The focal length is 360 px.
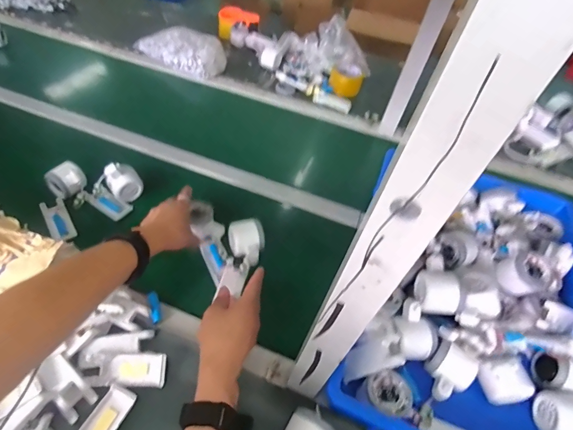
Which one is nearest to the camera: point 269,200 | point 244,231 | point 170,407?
point 170,407

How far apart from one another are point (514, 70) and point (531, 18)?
19 millimetres

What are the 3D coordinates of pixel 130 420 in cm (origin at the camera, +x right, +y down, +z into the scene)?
(-20.3, 26.6, 44.7)

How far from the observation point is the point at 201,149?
42.78 inches

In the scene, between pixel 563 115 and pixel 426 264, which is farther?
pixel 563 115

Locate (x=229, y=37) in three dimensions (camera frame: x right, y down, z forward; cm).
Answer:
(-21.1, -64.9, 129.3)

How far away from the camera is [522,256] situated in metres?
0.612

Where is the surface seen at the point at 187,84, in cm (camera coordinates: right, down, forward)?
(-29.5, -38.5, 103.4)

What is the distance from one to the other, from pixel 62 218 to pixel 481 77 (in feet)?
2.267

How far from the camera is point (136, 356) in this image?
0.480 m

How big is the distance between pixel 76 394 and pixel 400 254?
45.8 centimetres

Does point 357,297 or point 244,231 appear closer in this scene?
point 357,297

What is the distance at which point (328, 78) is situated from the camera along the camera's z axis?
3.715 feet

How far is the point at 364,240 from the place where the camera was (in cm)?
24.9

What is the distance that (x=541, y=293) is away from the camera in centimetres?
60.9

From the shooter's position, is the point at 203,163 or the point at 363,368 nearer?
the point at 363,368

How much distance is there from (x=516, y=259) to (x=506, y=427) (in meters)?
0.241

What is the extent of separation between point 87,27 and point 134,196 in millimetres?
1102

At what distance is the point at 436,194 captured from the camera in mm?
206

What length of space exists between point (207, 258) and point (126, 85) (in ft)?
2.771

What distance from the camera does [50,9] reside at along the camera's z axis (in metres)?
1.387

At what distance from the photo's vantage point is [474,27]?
149mm

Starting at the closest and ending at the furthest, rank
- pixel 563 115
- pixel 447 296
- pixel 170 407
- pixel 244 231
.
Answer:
pixel 170 407 → pixel 447 296 → pixel 244 231 → pixel 563 115
